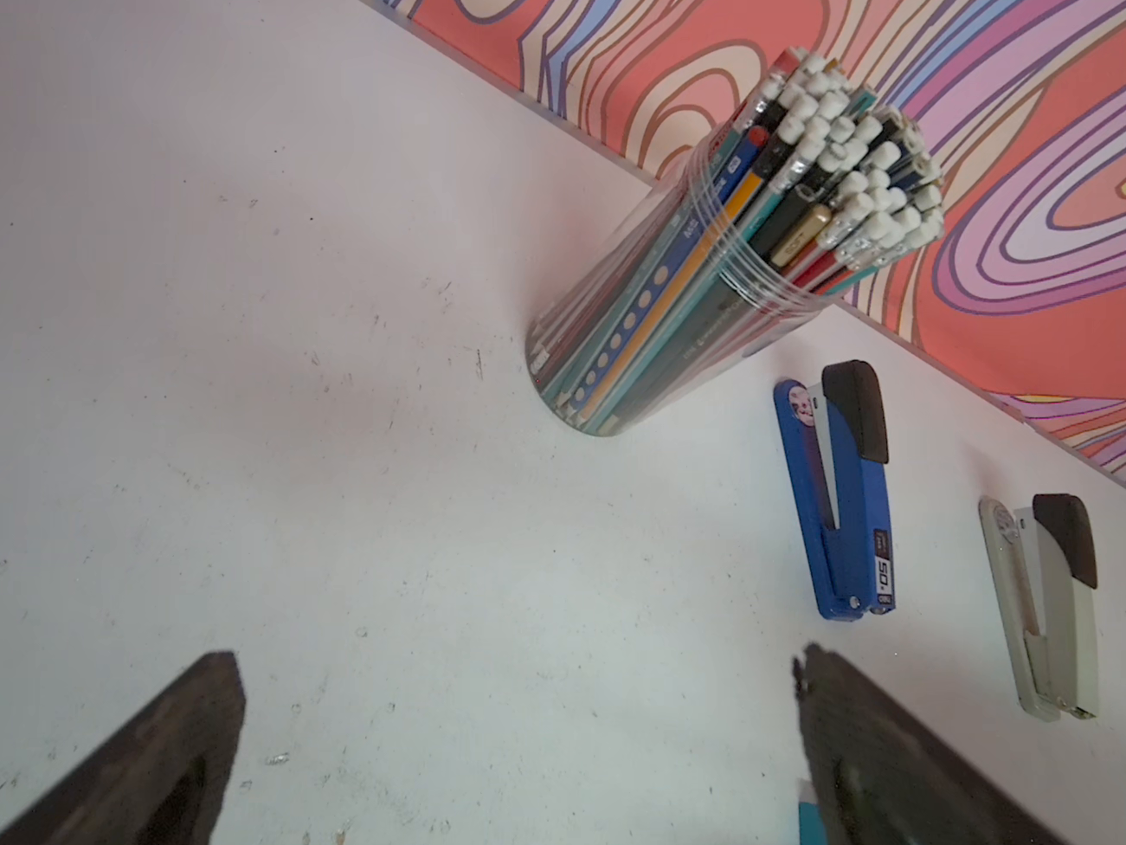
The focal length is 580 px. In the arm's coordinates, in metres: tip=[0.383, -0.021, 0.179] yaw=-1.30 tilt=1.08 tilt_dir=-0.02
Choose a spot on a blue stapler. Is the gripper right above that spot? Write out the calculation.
Blue stapler: at (832, 418)
Spot straight below the gripper: (312, 710)
Error right in the picture ≈ 0.293 m
Error up in the picture ≈ 0.155 m
Picture right, in the arm's axes = (cos(yaw), sin(yaw)) = (cos(-1.30), sin(-1.30)) = (0.267, -0.964)
Picture up, in the arm's axes = (-sin(yaw), cos(yaw)) = (0.964, 0.267)
Move = error right · picture right + error up · picture up = 0.293 · (0.267, -0.964) + 0.155 · (0.964, 0.267) = (0.228, -0.241) m
Target = tip + move = (0.383, -0.021) + (0.228, -0.241) = (0.611, -0.262) m
Length of the move = √(0.228² + (-0.241)²) = 0.332 m
Lined up (within 0.02 m)? 0.332 ≥ 0.02, so no
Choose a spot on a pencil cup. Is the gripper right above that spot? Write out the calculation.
Pencil cup: at (681, 303)
Spot straight below the gripper: (312, 710)
Error right in the picture ≈ 0.103 m
Error up in the picture ≈ 0.136 m
Picture right, in the arm's axes = (cos(yaw), sin(yaw)) = (cos(-1.30), sin(-1.30)) = (0.267, -0.964)
Picture up, in the arm's axes = (-sin(yaw), cos(yaw)) = (0.964, 0.267)
Move = error right · picture right + error up · picture up = 0.103 · (0.267, -0.964) + 0.136 · (0.964, 0.267) = (0.159, -0.063) m
Target = tip + move = (0.383, -0.021) + (0.159, -0.063) = (0.542, -0.084) m
Length of the move = √(0.159² + (-0.063)²) = 0.171 m
Lined up (within 0.02 m)? 0.171 ≥ 0.02, so no
